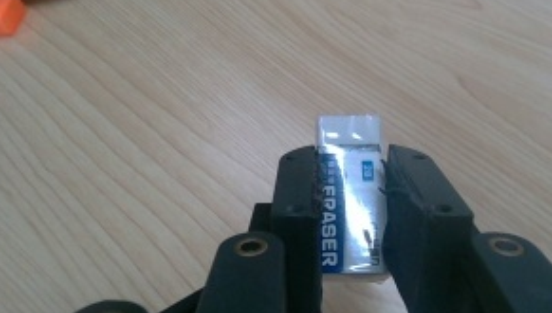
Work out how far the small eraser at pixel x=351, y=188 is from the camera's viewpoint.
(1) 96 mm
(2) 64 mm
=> 1
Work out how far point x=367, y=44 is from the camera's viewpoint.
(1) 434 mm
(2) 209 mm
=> 2
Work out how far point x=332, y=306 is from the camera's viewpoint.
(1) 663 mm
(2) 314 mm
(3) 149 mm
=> 3
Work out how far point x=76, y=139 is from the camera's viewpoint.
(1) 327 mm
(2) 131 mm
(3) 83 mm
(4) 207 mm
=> 4
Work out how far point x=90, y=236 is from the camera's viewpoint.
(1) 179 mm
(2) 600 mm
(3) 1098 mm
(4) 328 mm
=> 1
